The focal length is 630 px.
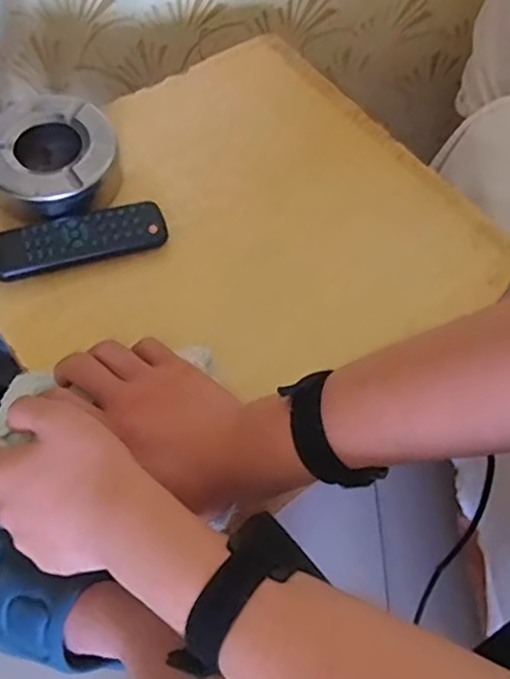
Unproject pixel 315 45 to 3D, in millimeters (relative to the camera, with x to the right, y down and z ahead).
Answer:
(76, -370, 802)

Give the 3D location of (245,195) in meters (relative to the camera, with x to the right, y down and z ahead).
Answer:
(-0.008, -0.126, 0.553)

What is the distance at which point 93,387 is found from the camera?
41.0cm

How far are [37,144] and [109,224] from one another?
12.9cm

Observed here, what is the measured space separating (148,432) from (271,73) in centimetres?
41.4

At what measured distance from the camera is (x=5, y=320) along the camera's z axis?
0.490 meters

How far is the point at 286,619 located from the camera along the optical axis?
0.281m

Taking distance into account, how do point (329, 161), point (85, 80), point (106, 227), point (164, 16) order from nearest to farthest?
1. point (106, 227)
2. point (329, 161)
3. point (164, 16)
4. point (85, 80)

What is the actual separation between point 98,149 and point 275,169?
15.3 cm

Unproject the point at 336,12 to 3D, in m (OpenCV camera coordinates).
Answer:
(0.098, -0.391, 0.761)

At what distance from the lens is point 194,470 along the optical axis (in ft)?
1.281

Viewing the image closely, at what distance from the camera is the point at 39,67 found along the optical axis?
0.817 meters

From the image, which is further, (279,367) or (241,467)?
(279,367)

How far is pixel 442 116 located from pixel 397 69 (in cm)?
10.5

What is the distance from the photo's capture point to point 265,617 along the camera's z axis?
0.932 feet

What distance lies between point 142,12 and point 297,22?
187mm

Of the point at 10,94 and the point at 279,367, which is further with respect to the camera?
the point at 10,94

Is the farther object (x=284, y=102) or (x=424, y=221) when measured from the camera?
(x=284, y=102)

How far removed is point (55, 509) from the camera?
350mm

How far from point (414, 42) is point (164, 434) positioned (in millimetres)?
643

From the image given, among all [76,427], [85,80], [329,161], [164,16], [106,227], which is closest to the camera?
[76,427]

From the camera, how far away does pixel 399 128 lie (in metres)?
0.925

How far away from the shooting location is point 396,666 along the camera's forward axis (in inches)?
10.22
